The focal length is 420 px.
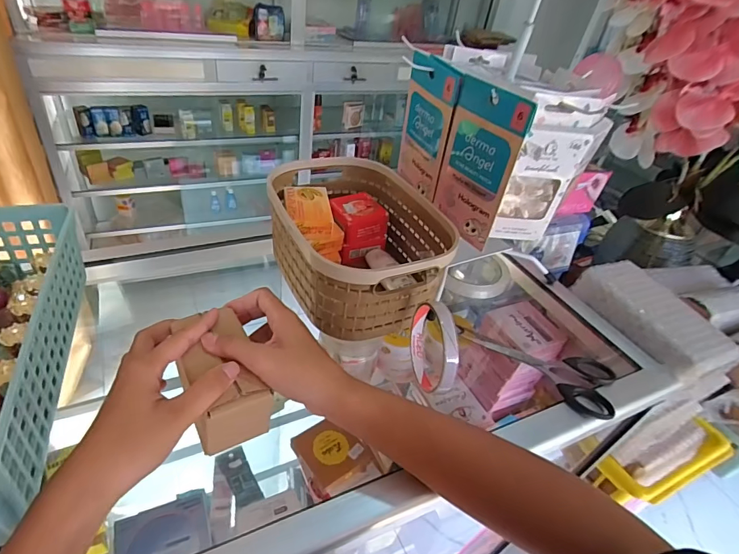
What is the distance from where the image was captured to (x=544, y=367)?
1.413ft

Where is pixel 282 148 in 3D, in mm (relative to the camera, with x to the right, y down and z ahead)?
(-380, -556, 1794)

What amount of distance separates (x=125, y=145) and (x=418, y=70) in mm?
1524

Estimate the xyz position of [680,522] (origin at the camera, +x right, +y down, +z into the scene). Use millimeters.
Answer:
(975, 775, 1370)

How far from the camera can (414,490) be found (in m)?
0.316

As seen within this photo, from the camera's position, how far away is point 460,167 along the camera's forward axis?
0.410 metres

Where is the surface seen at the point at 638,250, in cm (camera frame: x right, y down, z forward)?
(49.1, -4.9, 80.9)

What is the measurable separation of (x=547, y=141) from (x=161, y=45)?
154.1 centimetres

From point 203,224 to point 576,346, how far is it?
1666mm

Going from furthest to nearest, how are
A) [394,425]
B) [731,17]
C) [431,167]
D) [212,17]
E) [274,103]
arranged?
[274,103] > [212,17] > [731,17] > [431,167] > [394,425]

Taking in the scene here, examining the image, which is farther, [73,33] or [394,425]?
[73,33]

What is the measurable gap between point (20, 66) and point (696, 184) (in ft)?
5.585

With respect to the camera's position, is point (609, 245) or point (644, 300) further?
point (609, 245)

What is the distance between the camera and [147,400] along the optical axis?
0.855 ft

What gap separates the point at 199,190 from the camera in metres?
1.739

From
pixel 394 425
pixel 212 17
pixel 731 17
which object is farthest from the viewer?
pixel 212 17

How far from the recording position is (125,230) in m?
1.752

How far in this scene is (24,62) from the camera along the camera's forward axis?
1.187 m

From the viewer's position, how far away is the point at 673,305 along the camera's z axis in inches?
19.79

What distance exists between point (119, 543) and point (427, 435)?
30.1 cm

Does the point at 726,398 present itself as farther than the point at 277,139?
No

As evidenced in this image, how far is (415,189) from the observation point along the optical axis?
0.479 metres

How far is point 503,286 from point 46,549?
468 mm
